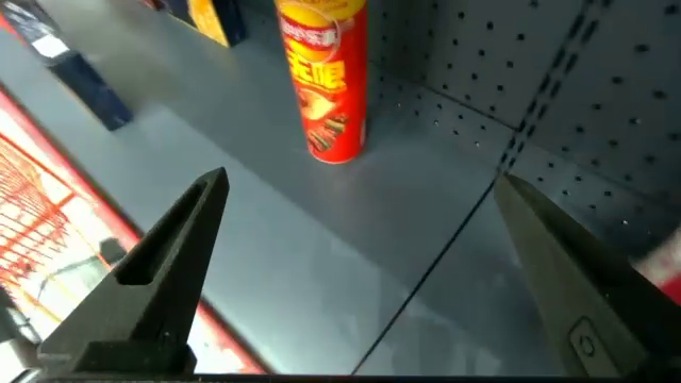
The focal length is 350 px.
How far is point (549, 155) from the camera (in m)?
0.32
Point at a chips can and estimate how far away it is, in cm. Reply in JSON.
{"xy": [322, 25], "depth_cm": 24.2}
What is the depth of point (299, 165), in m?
0.41
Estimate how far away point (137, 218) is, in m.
0.37
